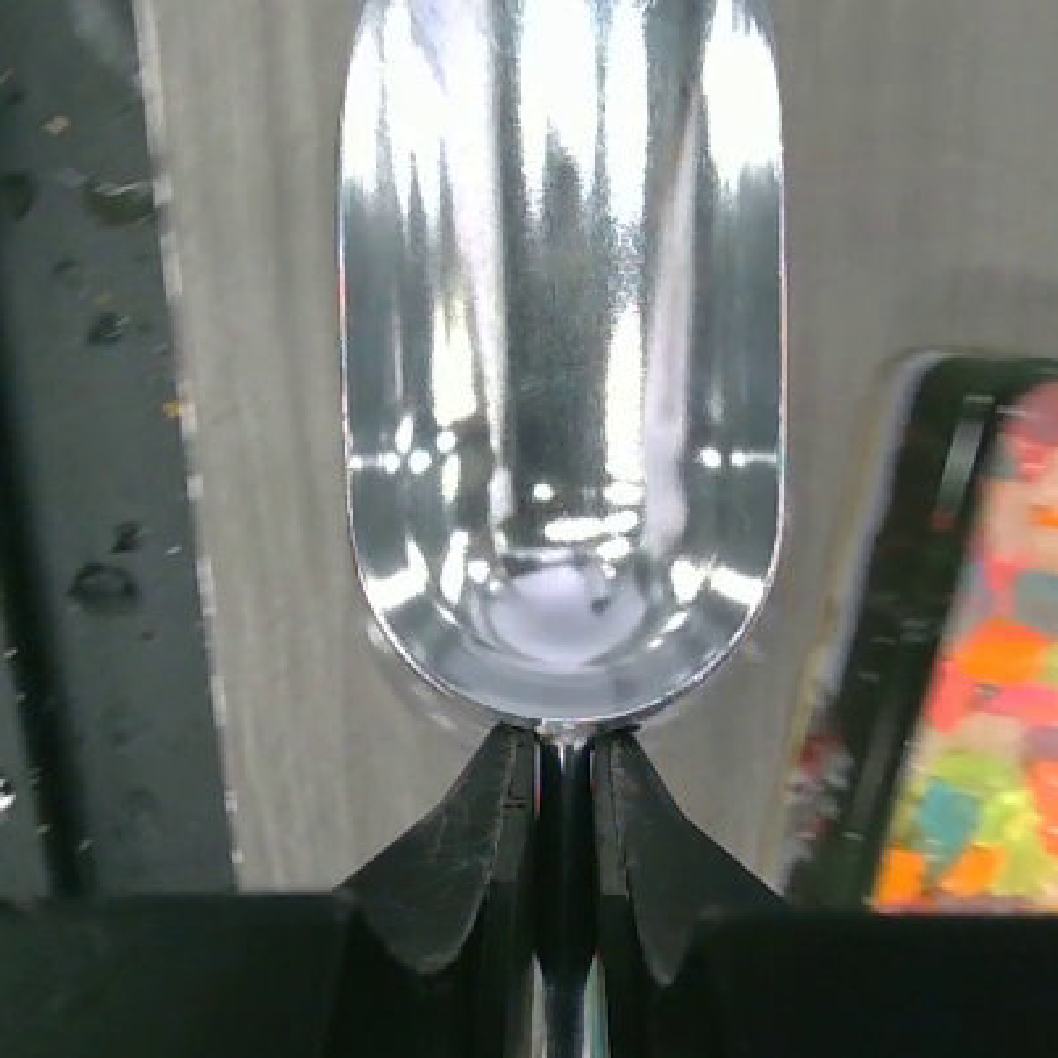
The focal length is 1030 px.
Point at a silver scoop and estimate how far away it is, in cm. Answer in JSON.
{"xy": [564, 164], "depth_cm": 13.7}
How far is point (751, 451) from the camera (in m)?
0.145
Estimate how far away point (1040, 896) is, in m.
0.305
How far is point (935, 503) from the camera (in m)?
0.225
